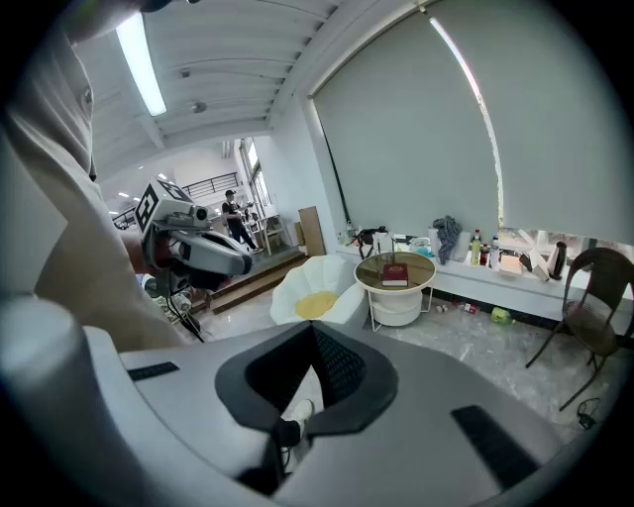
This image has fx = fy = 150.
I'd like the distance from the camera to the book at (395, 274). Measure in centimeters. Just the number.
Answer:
89.4
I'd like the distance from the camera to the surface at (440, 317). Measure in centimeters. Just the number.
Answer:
95.1
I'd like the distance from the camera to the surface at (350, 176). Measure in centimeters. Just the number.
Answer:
182.2
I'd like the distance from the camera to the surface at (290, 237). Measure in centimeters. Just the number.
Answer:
312.1
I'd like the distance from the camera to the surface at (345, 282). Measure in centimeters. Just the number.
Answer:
137.0
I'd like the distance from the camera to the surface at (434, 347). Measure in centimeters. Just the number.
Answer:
76.3
